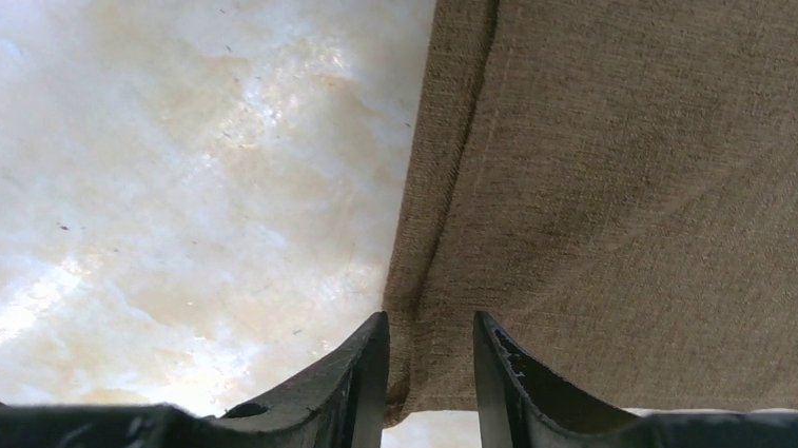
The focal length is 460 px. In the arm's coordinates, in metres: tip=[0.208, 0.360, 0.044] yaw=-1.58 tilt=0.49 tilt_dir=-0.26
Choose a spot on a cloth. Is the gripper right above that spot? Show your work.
Cloth: at (645, 200)
Spot straight below the gripper: (425, 292)
Error right in the picture ~ 0.077 m
Error up in the picture ~ 0.034 m
Picture right, in the arm's axes = (cos(yaw), sin(yaw)) = (cos(-1.58), sin(-1.58)) = (-0.009, -1.000)
Picture up, in the arm's axes = (-sin(yaw), cos(yaw)) = (1.000, -0.009)
Move = error right * picture right + error up * picture up = 0.077 * (-0.009, -1.000) + 0.034 * (1.000, -0.009) = (0.033, -0.077) m
Goal = tip + move = (0.208, 0.360) + (0.033, -0.077) = (0.241, 0.283) m
Distance to move = sqrt(0.033**2 + (-0.077)**2) = 0.084 m
Lined up (within 0.02 m)? 0.084 >= 0.02, so no
